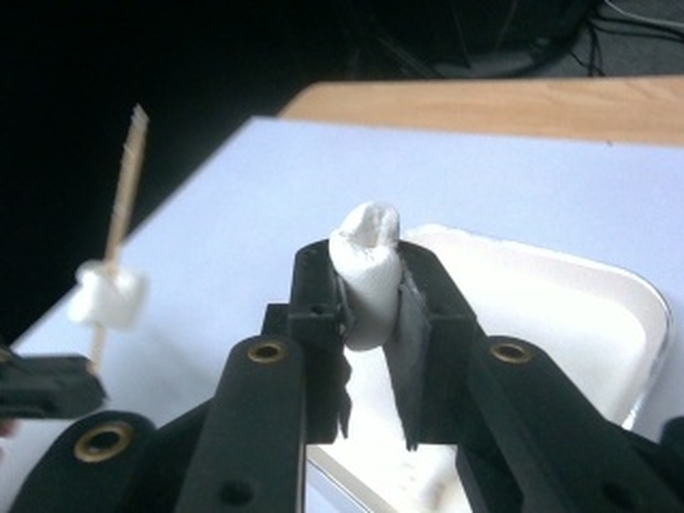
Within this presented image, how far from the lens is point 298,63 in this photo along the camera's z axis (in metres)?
1.324

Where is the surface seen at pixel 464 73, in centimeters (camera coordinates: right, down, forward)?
(38.3, -57.3, 147.6)

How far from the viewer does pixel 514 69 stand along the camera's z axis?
57.79 inches

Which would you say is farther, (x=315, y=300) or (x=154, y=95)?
(x=154, y=95)

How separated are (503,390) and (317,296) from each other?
36 millimetres

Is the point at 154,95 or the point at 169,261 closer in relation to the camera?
the point at 169,261

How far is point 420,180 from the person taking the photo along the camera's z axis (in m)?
0.353

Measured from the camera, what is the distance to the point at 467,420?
81 mm

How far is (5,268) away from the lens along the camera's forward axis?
0.909 m

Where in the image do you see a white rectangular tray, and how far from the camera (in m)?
(599,306), 0.228 m

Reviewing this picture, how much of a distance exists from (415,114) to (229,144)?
0.753 ft

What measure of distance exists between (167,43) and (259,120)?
2.136 ft

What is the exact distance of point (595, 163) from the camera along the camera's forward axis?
291 millimetres

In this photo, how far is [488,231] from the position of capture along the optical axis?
291 millimetres

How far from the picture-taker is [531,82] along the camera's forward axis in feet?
1.340

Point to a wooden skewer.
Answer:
[125, 180]

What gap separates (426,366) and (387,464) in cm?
16.2

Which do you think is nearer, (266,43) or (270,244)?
(270,244)

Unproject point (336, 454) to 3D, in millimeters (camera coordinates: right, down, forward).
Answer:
(-3, 99, 233)
